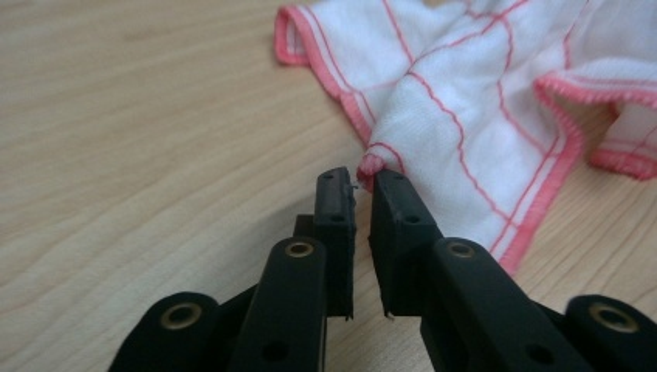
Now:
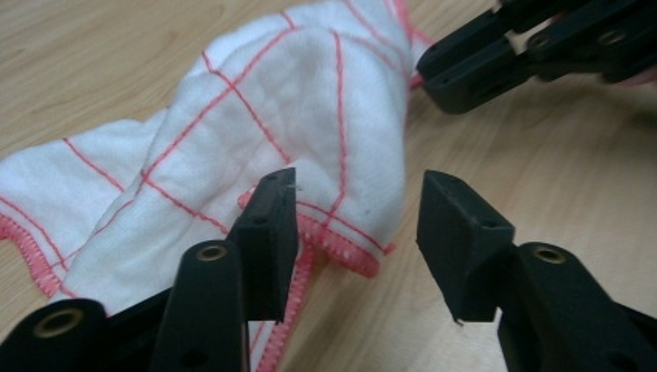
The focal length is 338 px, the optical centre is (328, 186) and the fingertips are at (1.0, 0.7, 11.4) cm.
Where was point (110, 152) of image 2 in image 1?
[415, 17]
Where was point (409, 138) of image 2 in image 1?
out of view
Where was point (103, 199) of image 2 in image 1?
[393, 58]
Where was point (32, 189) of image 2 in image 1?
[344, 30]
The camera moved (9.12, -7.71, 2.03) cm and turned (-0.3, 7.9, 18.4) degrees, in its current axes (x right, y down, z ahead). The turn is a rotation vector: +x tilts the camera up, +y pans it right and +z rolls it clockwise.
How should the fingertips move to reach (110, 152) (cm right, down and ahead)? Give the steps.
Same point in image 1: (415, 17)
Lens distortion: small
With the camera's turn undone = (415, 17) rotated by (0.3, -7.9, -18.4) degrees = (311, 6)
Parallax in x = 311 - 110 = 201 px
Pixels from centre = 311 - 328 = -17 px
Depth = (focal length * move right - pixels from centre * move ahead) / parallax = (338 * 9.12 - (-17) * 2.03) / 201 = (3082.56 - (-34.51)) / 201 = 3117.07 / 201 = 15.5 cm
Right of the camera = (x - centre x) * depth / focal length = (110 - 328) * 15.5 / 338 = -10.0 cm
Down from the camera = (y - centre y) * depth / focal length = (152 - 186) * 15.5 / 338 = -1.6 cm
From the fingertips = (right, down, depth) - fingertips = (-10.0, -1.6, 15.5) - (1.0, 0.7, 11.4) = (-11.0, -2.3, 4.1) cm
If I closed now, would that point be between the fingertips? no
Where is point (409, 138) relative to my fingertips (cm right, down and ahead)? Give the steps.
Same point in image 1: out of view, so can't triangulate
Depth by eye ≈ 18.8 cm
Right of the camera = (x - centre x) * depth / focal length = (409 - 328) * 18.8 / 338 = 4.5 cm
Down from the camera = (y - centre y) * depth / focal length = (138 - 186) * 18.8 / 338 = -2.7 cm
From the fingertips = (right, down, depth) - fingertips = (4.5, -2.7, 18.8) - (1.0, 0.7, 11.4) = (3.5, -3.4, 7.4) cm
If I closed now, would that point be between the fingertips? no
